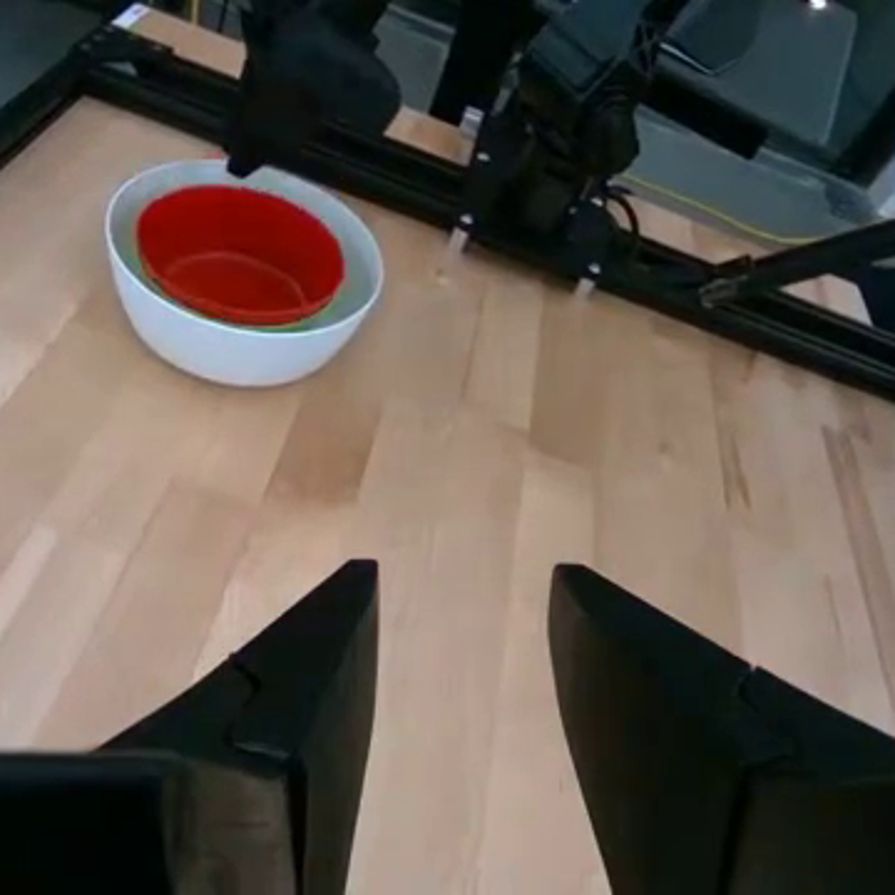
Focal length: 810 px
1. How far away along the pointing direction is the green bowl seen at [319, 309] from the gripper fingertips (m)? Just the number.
0.374
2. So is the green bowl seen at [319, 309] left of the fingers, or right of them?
left
